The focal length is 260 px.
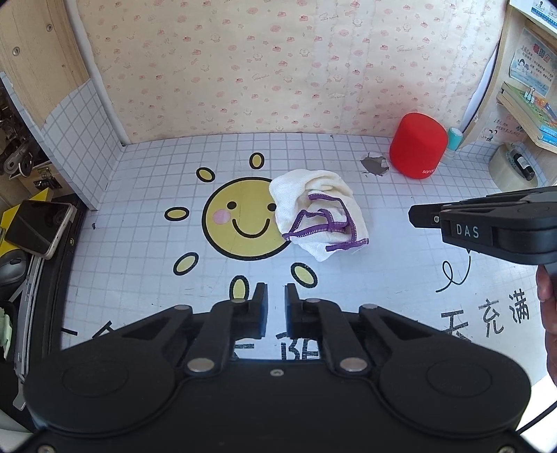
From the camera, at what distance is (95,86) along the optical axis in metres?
0.269

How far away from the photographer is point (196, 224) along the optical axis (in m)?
0.300

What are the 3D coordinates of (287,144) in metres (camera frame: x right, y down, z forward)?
(0.017, -0.126, 0.374)

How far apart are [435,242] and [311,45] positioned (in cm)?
29.5

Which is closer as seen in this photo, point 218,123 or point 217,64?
point 217,64

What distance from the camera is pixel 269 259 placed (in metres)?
0.279

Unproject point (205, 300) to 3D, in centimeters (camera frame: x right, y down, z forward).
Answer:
(-7.3, 7.5, 25.3)

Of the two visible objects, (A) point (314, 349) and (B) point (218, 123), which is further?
(B) point (218, 123)

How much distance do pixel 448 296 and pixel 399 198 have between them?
14.8 cm

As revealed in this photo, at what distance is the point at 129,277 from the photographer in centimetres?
26.2

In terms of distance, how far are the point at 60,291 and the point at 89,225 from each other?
0.106 meters

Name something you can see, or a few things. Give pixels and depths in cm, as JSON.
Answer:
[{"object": "cream towel", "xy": [319, 213], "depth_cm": 23.6}, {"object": "tiled bench", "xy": [146, 216], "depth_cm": 30.5}]

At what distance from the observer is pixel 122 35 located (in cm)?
20.9

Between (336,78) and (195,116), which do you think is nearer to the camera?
(336,78)

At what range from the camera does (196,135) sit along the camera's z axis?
0.386 metres

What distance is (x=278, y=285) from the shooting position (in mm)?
264

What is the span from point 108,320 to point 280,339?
194mm

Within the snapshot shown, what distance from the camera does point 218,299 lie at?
0.255 m
